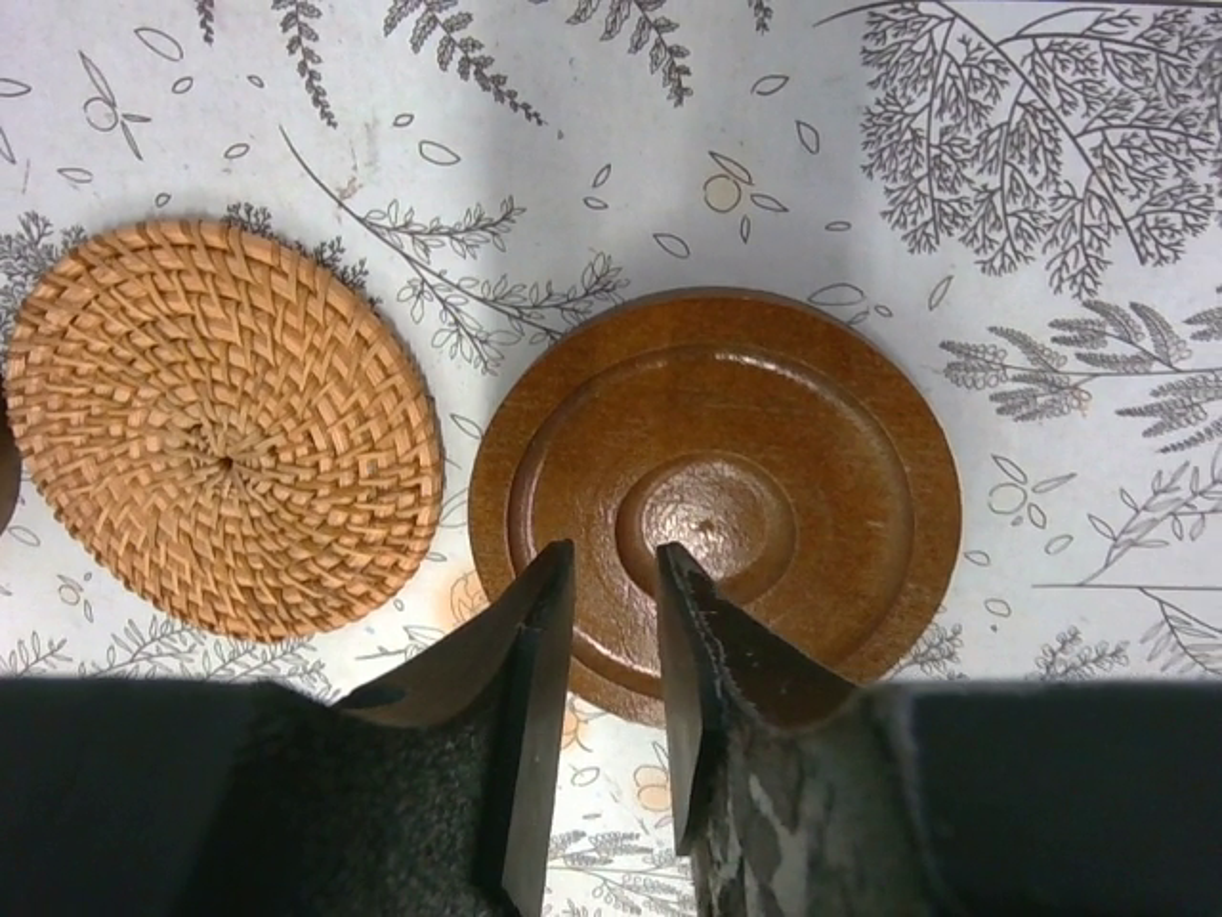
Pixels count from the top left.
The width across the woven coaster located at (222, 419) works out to 105 millimetres.
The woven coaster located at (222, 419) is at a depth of 173 millimetres.
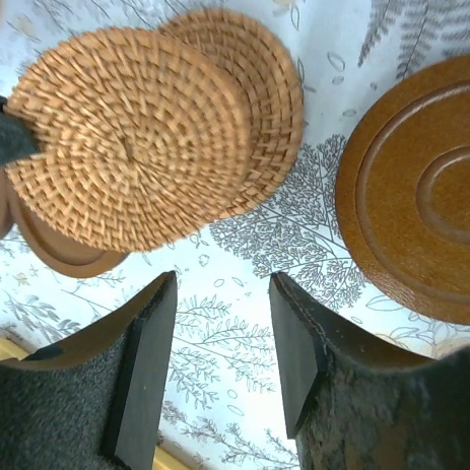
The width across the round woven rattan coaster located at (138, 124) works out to 78 millimetres.
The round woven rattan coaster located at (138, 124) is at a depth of 140 millimetres.
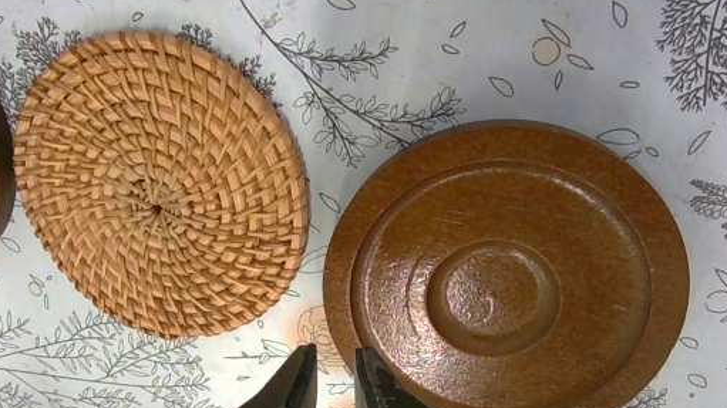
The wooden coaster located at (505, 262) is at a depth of 171 millimetres.
